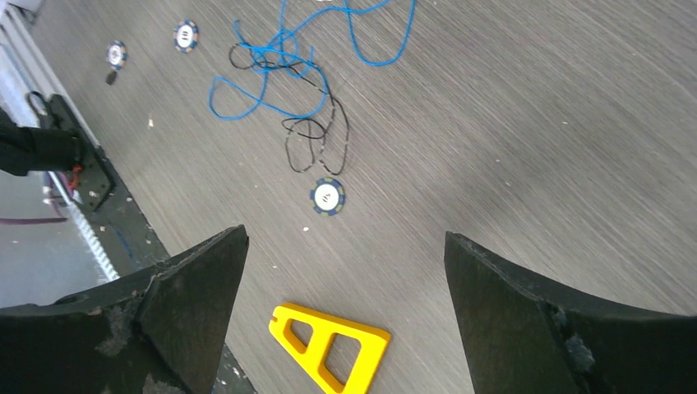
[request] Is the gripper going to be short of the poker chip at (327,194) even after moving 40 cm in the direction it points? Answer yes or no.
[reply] No.
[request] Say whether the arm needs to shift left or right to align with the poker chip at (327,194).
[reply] left
